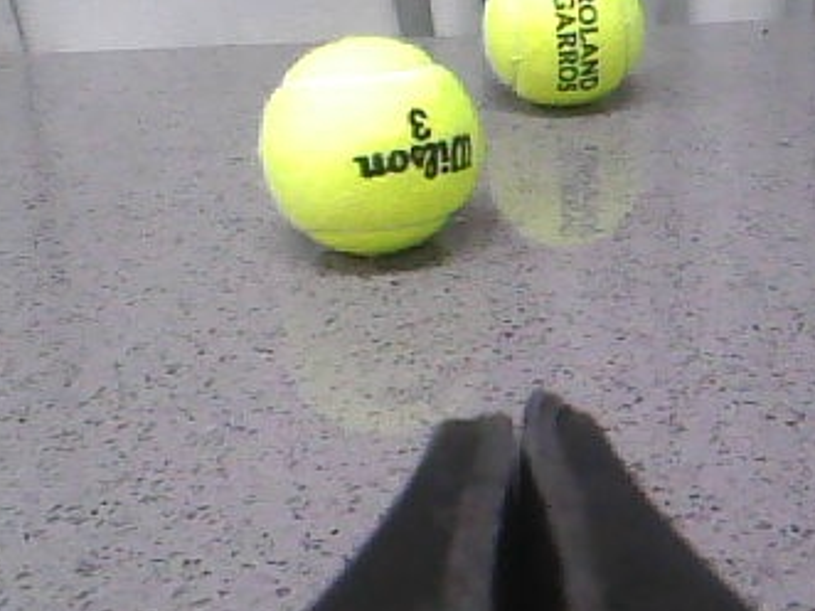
<question>How wide do my fingers need to spread to hold the Wilson ball?
A) 3.1 centimetres
B) 6.7 centimetres
C) 0.7 centimetres
D) 1.4 centimetres</question>
<answer>B</answer>
